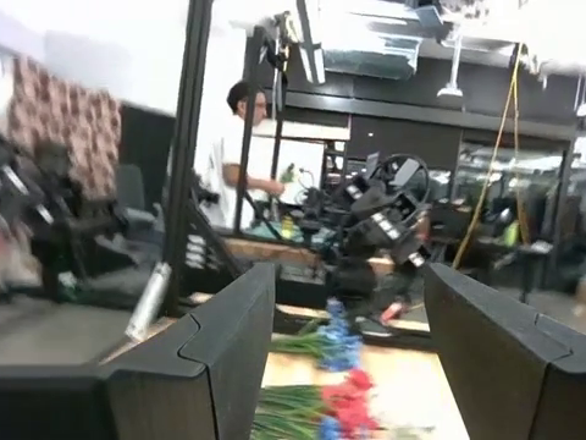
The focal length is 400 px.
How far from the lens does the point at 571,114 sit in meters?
4.043

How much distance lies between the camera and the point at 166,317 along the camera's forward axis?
2.531 feet

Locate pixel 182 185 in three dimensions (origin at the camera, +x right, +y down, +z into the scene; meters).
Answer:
(-0.206, -0.066, 0.761)

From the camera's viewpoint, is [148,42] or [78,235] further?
[148,42]

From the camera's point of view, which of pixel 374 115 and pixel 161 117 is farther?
pixel 374 115

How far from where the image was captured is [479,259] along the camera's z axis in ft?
13.900

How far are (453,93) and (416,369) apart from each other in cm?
425.4

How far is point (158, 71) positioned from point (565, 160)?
4352mm

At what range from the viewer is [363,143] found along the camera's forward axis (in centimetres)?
441.0

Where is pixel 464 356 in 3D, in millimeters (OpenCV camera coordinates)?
(37, 29, 82)

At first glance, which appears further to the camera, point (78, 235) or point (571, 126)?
point (571, 126)

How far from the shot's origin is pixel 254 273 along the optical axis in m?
0.099

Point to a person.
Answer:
(238, 146)

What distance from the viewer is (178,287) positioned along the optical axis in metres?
0.801

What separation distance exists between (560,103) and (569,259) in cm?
170.2

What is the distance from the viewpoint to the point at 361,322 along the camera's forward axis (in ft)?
2.595

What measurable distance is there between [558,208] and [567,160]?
525mm

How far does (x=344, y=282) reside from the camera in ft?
2.538
